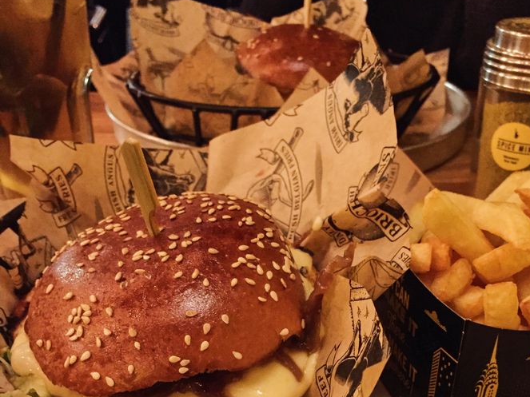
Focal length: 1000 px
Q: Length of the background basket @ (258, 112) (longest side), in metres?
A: About 0.180 metres, I think.
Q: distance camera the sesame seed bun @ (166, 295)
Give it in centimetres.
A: Close to 41.7 centimetres.
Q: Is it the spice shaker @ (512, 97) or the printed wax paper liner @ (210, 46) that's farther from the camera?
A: The printed wax paper liner is farther.
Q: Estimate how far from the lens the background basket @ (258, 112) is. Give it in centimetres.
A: 58.3 centimetres.
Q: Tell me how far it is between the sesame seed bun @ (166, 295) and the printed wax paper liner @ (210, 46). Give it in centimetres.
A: roughly 34.4 centimetres
